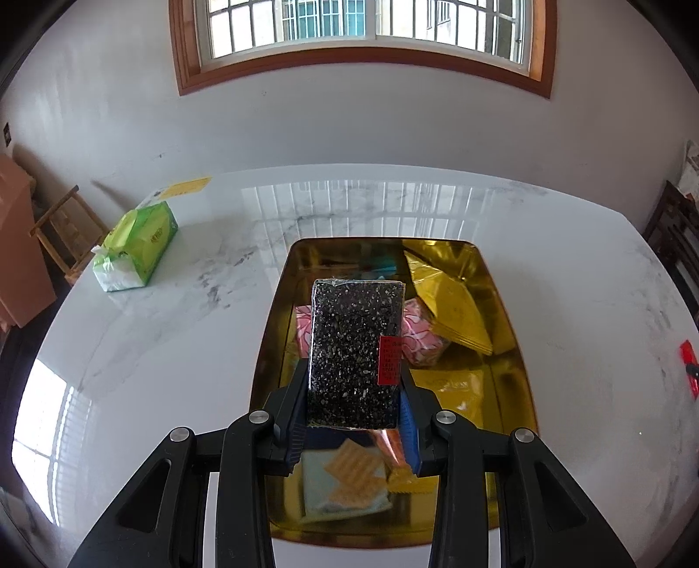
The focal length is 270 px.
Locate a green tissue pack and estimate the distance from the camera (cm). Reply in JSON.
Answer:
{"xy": [138, 249], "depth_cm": 26.6}

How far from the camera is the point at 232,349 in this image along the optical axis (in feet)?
0.74

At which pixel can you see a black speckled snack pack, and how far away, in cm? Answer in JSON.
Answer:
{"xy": [354, 350], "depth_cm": 9.4}

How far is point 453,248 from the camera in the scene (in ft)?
0.80

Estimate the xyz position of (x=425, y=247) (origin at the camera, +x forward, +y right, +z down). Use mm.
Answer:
(245, 70, -45)

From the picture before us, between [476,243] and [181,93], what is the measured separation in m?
1.18

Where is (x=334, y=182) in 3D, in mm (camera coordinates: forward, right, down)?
(432, -28, -194)

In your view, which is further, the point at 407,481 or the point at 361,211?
the point at 361,211

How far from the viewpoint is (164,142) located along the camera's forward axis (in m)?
0.83

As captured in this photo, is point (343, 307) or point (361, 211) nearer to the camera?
point (343, 307)

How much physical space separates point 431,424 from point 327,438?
0.356ft

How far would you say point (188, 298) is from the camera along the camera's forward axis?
267 millimetres

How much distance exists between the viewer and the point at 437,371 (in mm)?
194

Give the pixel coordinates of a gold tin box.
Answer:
(509, 315)

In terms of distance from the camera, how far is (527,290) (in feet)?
0.87

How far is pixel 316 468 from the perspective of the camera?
14.3cm

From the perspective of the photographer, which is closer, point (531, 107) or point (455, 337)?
point (455, 337)

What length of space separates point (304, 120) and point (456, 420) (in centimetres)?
106.7

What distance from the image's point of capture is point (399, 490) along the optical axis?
0.449 ft

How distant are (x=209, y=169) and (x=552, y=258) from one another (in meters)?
1.22
